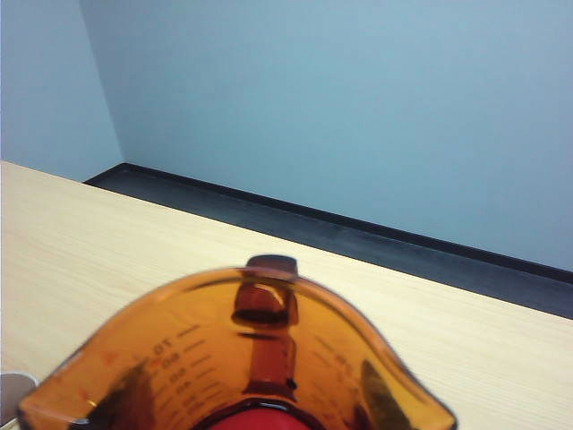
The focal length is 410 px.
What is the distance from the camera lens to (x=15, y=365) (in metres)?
0.465

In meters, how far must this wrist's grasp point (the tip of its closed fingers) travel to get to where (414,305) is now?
0.466

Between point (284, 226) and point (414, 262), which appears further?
point (284, 226)

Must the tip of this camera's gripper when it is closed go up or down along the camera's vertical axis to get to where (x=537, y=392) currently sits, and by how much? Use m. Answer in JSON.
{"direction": "down", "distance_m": 0.145}

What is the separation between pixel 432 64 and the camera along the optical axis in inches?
56.25

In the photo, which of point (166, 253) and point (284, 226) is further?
point (284, 226)

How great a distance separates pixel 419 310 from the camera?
0.517 metres

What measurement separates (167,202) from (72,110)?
2.204 feet

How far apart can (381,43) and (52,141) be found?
1.700 metres

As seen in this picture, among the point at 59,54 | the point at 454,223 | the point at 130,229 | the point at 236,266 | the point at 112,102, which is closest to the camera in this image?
the point at 236,266

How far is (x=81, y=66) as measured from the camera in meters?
2.111

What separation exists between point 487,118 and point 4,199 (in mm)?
1458

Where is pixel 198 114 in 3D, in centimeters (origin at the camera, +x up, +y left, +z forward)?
(49.5, 46.4, 202.9)

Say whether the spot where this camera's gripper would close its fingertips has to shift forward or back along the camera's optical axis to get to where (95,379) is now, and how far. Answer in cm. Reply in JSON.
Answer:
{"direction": "back", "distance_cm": 2.7}

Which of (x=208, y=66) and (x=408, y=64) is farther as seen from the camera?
(x=208, y=66)

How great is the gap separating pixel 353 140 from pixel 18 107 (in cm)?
156.1

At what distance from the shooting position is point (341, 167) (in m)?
1.830

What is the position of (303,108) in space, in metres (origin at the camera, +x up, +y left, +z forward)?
(0.450, -0.049, 1.746)

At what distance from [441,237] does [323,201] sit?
1.858 ft

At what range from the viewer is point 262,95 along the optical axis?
5.905 ft

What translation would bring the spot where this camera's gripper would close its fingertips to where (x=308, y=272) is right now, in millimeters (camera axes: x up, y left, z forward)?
(-48, -33, 489)

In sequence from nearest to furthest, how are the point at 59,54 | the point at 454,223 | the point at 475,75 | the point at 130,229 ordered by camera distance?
the point at 130,229 → the point at 475,75 → the point at 454,223 → the point at 59,54

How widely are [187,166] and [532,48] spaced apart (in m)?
1.694

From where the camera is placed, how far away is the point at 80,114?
219.2 cm

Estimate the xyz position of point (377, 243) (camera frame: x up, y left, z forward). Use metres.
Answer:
(-0.139, -0.405, 1.922)

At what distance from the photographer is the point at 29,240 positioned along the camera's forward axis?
68.2 centimetres

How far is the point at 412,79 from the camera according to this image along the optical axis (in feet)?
4.877
